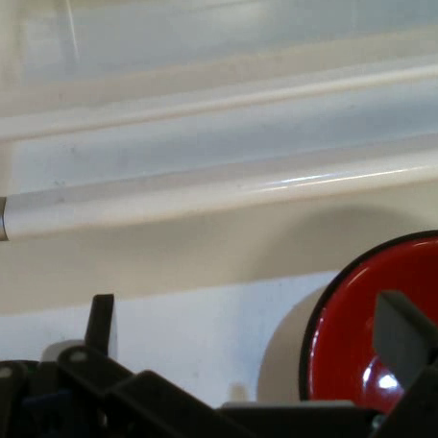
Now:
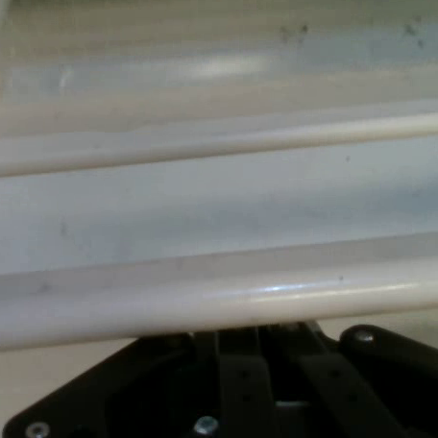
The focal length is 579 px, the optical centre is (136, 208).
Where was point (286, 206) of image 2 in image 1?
[250, 125]
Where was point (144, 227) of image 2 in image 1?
[138, 148]
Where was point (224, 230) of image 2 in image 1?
[200, 147]
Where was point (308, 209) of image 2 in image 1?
[267, 128]
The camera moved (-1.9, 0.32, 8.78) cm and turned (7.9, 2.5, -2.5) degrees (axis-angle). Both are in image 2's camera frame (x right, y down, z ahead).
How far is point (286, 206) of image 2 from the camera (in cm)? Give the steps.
In image 1: (250, 125)
Lens distortion: small
With the camera's turn undone = (250, 125) rotated by (-7.9, -2.5, 2.5) degrees = (225, 210)
Disparity in x = 225 − 286 = -61 px
Pixels from centre = 225 − 136 = 89 px
Depth = (focal length × move right − pixels from centre × move ahead) ÷ disparity = (579 × (-1.9) − 89 × 8.78) ÷ (-61) = (-1100.1 − 781.42) ÷ (-61) = -1881.52 ÷ (-61) = 30.8 cm
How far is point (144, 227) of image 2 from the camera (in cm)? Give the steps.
In image 1: (138, 148)
Lens distortion: small
With the camera's turn undone = (138, 148) rotated by (-7.9, -2.5, 2.5) degrees = (114, 228)
Disparity in x = 114 − 144 = -30 px
Pixels from centre = 114 − 136 = -22 px
Depth = (focal length × move right − pixels from centre × move ahead) ÷ disparity = (579 × (-1.9) − (-22) × 8.78) ÷ (-30) = (-1100.1 − (-193.16)) ÷ (-30) = -906.94 ÷ (-30) = 30.2 cm
